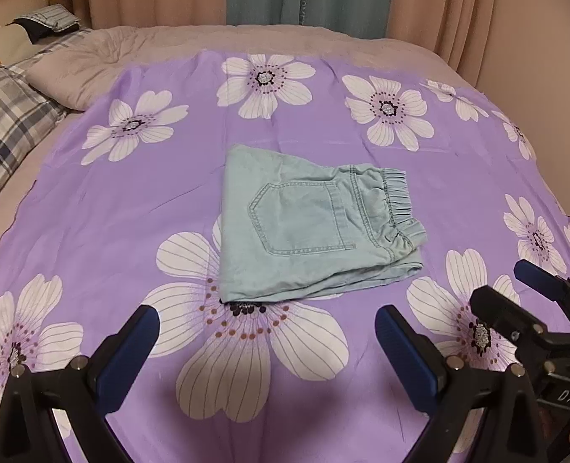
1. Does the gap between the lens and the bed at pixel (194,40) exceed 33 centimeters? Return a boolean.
true
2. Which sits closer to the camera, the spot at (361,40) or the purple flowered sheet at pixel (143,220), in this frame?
the purple flowered sheet at pixel (143,220)
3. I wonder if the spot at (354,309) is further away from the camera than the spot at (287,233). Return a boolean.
false
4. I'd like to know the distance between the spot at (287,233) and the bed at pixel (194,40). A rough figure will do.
96 centimeters
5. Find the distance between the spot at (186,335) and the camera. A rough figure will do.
22 centimeters
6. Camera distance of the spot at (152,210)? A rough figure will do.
31 centimeters
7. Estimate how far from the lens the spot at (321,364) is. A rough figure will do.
21 centimeters
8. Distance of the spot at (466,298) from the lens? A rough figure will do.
26 centimeters
